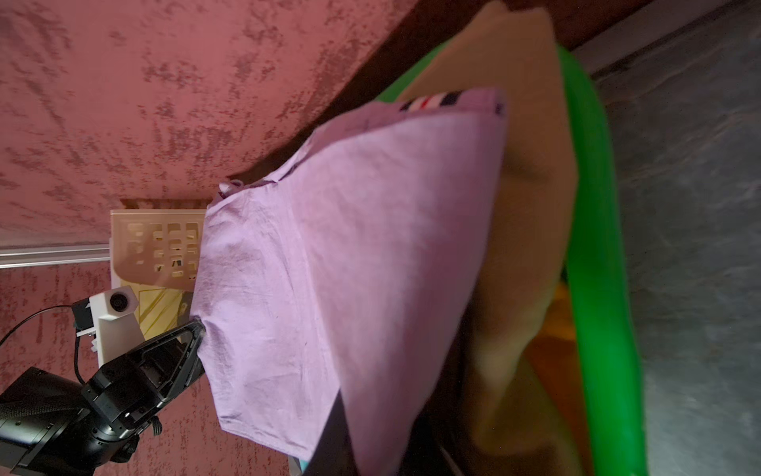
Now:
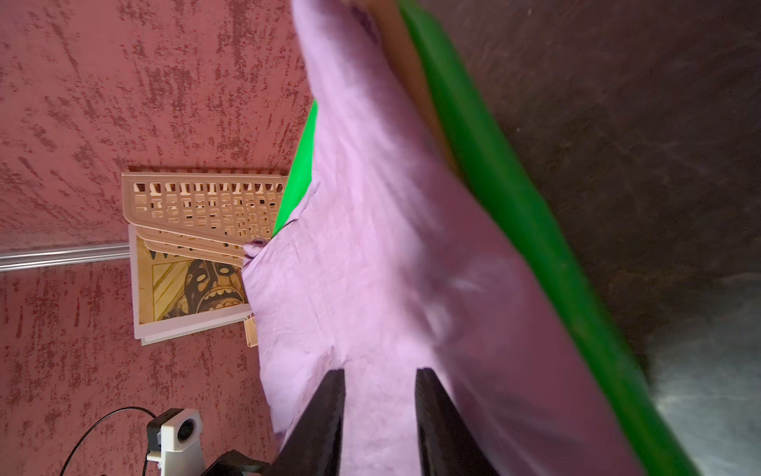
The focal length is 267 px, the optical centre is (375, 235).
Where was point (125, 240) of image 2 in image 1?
[102, 244]
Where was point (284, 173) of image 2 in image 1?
hidden
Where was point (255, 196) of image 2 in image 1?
hidden
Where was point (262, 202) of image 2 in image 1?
hidden
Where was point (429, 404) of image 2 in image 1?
on the gripper
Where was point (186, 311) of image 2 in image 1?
hidden
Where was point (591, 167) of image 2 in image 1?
out of view
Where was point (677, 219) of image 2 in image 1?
out of view
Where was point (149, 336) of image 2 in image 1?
hidden
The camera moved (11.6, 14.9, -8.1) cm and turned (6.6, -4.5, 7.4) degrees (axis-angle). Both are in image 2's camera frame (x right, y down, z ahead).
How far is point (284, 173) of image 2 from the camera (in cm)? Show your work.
Match in image 1: hidden, so can't triangulate
Depth by eye ~ 61.3 cm
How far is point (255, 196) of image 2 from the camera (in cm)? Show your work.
Match in image 1: hidden, so can't triangulate
Depth by eye ~ 55.2 cm
